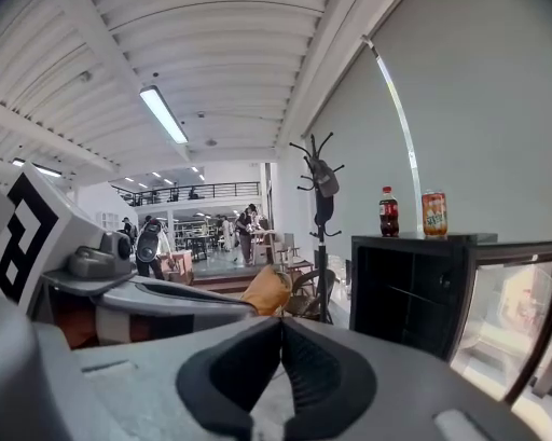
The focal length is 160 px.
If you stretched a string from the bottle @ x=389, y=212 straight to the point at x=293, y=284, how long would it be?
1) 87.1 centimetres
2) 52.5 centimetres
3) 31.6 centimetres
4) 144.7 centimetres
4

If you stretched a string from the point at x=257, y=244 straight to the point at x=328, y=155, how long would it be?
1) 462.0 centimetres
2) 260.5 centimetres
2

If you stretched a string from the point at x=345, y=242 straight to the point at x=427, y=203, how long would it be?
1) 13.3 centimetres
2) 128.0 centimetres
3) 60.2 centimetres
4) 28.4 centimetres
2

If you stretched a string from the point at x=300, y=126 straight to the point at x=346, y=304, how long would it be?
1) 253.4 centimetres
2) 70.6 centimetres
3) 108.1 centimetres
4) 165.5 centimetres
1

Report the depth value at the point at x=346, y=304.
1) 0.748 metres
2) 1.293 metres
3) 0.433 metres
2

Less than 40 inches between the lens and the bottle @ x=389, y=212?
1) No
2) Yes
2

